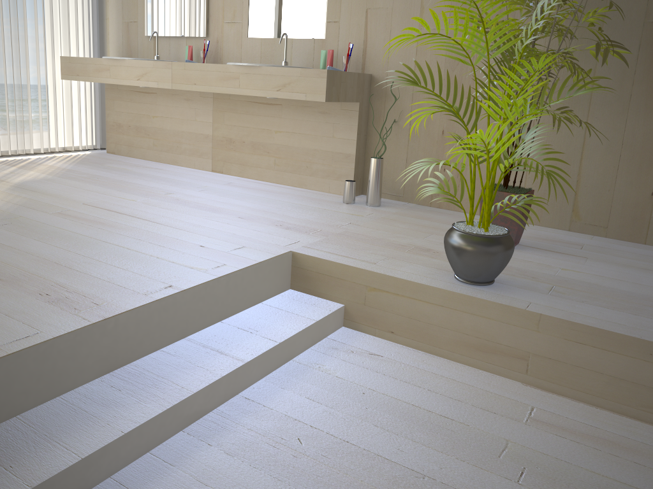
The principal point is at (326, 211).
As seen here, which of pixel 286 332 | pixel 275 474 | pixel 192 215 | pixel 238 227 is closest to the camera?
pixel 275 474

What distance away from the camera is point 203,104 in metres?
4.15

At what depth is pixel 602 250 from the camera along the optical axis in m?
2.72

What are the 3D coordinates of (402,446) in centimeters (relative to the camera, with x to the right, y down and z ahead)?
(21, 65, 156)

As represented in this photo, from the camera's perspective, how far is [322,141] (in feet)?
12.0

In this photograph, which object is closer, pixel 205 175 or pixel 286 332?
pixel 286 332

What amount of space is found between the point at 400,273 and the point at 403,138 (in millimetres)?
1497

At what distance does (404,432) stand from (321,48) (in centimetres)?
270

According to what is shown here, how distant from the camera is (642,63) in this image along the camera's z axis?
277 centimetres

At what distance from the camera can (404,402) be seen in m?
1.78

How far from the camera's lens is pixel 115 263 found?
2.09 m

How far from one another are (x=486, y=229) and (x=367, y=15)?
6.43 ft

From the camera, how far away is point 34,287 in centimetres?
182

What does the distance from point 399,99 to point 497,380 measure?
6.53 ft

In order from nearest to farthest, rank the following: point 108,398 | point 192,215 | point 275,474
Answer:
point 275,474 → point 108,398 → point 192,215

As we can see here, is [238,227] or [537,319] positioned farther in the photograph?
[238,227]

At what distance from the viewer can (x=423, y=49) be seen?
3.34 metres

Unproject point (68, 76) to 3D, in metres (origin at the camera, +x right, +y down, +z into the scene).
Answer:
(-1.97, -1.03, 4.30)

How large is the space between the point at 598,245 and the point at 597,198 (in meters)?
0.30

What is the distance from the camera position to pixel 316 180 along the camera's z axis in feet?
12.2

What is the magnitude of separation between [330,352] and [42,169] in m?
2.77

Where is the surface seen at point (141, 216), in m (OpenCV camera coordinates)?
(-0.91, 0.03, 2.79)
